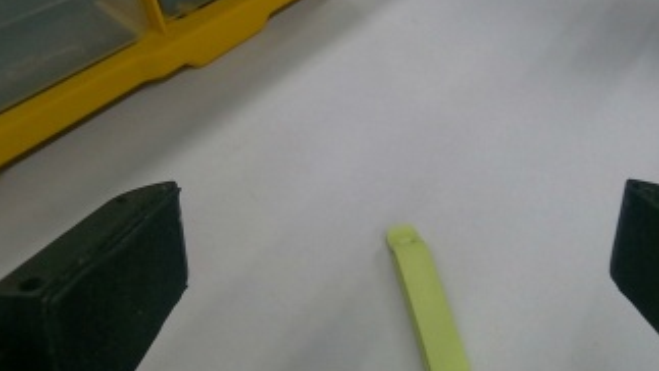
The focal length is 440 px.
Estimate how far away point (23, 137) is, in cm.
19.5
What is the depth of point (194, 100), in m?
0.23
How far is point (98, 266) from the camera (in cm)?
6.2
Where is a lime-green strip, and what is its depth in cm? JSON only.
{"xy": [447, 367], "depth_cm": 14.3}
